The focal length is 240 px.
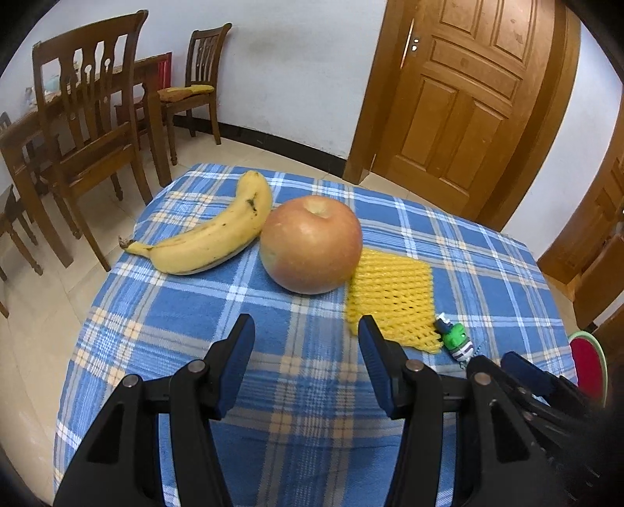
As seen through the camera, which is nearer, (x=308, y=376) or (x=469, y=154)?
(x=308, y=376)

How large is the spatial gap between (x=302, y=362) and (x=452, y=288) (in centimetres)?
16.3

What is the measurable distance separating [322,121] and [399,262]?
1.289 meters

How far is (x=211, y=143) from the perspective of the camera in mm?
1529

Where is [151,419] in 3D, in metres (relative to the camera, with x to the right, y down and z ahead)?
(-0.055, 0.056, 0.055)

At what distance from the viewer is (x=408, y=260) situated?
193 mm

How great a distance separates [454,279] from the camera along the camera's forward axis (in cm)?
21.4

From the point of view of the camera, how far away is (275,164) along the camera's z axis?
1405 mm

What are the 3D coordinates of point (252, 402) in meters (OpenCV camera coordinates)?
(-0.033, 0.085, 0.120)

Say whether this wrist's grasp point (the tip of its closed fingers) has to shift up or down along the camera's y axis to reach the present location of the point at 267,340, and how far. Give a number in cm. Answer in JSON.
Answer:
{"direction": "down", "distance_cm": 1.9}

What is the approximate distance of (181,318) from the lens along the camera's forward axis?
0.481ft

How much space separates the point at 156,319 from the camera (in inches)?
5.54

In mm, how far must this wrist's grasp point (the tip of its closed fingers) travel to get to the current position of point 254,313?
48

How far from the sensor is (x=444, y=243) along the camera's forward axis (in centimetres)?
24.9

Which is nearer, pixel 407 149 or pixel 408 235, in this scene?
pixel 408 235

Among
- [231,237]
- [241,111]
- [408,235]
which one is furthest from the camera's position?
[241,111]

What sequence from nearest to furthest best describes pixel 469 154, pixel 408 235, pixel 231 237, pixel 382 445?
1. pixel 382 445
2. pixel 231 237
3. pixel 408 235
4. pixel 469 154

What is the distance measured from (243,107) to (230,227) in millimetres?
1608

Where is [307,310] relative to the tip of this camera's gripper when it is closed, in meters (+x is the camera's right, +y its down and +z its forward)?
(-0.001, 0.003, 0.038)

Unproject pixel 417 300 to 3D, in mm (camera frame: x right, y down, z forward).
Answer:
(86, 34, 175)

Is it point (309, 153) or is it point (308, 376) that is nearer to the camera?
point (308, 376)

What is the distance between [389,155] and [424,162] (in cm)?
23.4

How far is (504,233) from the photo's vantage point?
101.6 centimetres

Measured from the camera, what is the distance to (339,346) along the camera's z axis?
0.154m

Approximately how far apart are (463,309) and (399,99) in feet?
4.537

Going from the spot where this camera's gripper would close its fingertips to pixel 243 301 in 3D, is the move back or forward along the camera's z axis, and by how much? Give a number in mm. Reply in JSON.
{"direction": "forward", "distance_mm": 34}

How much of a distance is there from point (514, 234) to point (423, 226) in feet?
4.125
